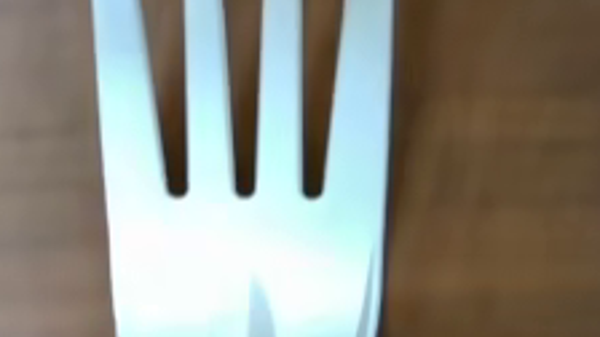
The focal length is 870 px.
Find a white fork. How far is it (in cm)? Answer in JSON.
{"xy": [245, 271], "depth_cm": 8.6}
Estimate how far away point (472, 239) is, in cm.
8.6
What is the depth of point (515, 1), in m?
0.079
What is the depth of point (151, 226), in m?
0.085
